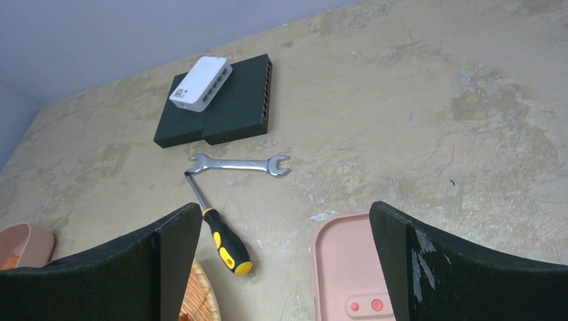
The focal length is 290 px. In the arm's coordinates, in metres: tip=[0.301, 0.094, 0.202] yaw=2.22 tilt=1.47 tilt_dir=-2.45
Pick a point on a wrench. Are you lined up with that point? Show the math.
Wrench: at (266, 165)
Going straight down, the gripper lands at: (353, 294)
Gap right in the picture: about -0.095 m
Gap up in the picture: about 0.174 m
Picture right, in the arm's axes = (cos(yaw), sin(yaw)) = (cos(2.22), sin(2.22)) = (-0.605, 0.797)
Picture up, in the arm's axes = (-sin(yaw), cos(yaw)) = (-0.797, -0.605)
Move = gap right * picture right + gap up * picture up = -0.095 * (-0.605, 0.797) + 0.174 * (-0.797, -0.605) = (-0.081, -0.181) m
Goal = tip + move = (0.301, 0.094) + (-0.081, -0.181) = (0.220, -0.087) m
Distance to move = sqrt((-0.081)^2 + (-0.181)^2) = 0.198 m
Lined up (within 0.02 m)? 0.198 >= 0.02, so no
